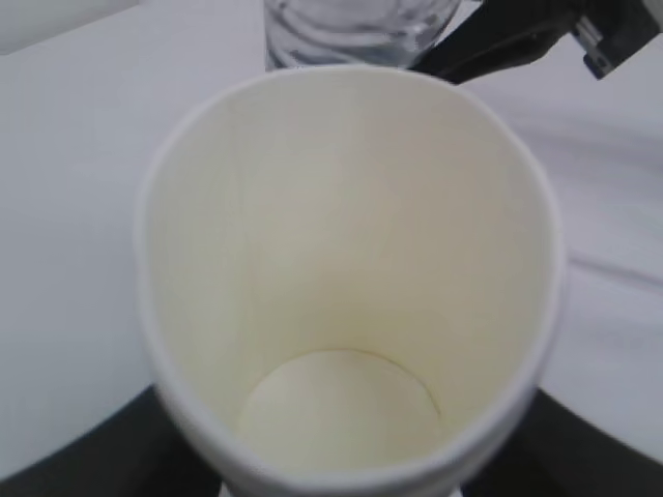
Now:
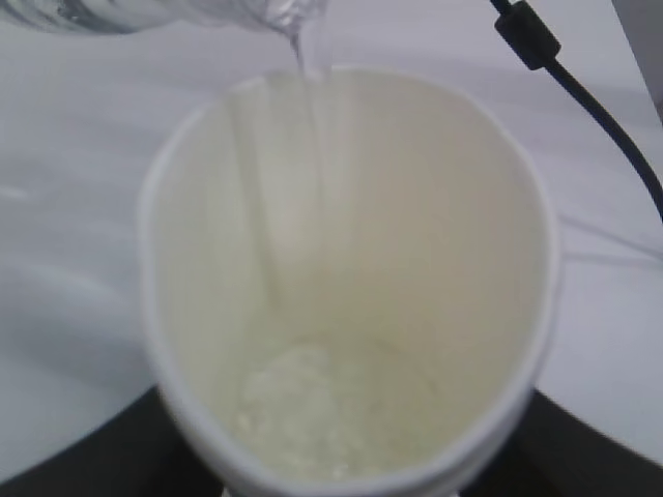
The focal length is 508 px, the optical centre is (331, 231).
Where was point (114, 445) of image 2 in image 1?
on the gripper
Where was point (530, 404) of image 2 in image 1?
on the gripper
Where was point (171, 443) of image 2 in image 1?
on the gripper
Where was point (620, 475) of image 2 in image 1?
on the gripper
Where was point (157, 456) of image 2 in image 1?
on the gripper
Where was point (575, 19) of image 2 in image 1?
out of view
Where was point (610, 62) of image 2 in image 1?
out of view
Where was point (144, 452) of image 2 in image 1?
on the gripper
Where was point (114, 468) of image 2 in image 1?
on the gripper
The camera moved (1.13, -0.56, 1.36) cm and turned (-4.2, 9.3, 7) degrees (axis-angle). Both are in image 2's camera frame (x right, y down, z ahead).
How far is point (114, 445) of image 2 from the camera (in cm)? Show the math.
Match in image 1: it moves with the camera, so can't triangulate
Depth ≈ 7.3 cm
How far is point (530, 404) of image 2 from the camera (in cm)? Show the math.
Match in image 1: it moves with the camera, so can't triangulate
Depth ≈ 8.2 cm
